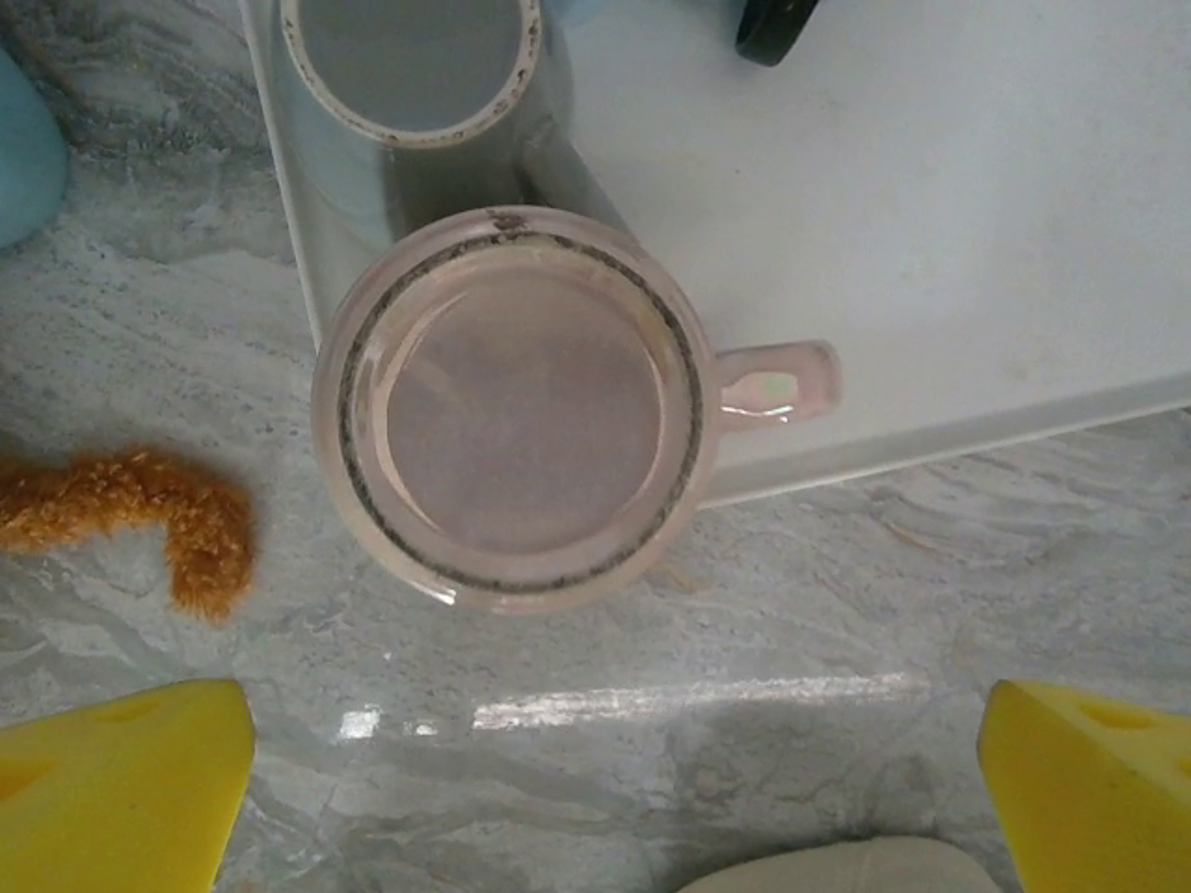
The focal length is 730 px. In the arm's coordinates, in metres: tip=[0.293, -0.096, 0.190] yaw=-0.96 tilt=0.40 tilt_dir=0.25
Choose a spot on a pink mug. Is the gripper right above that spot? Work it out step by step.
Pink mug: pixel (512, 410)
Going straight down, the gripper lands at: (573, 598)
Offset right in the picture ~ -0.012 m
Offset up in the picture ~ 0.039 m
Picture right, in the arm's axes = (cos(yaw), sin(yaw)) = (cos(-0.96), sin(-0.96)) = (0.574, -0.819)
Picture up, in the arm's axes = (-sin(yaw), cos(yaw)) = (0.819, 0.574)
Move = offset right * picture right + offset up * picture up = -0.012 * (0.574, -0.819) + 0.039 * (0.819, 0.574) = (0.025, 0.032) m
Goal = tip + move = (0.293, -0.096) + (0.025, 0.032) = (0.318, -0.064) m
Length of the move = sqrt(0.025**2 + 0.032**2) = 0.041 m
Lined up (within 0.02 m)? 0.041 >= 0.02, so no
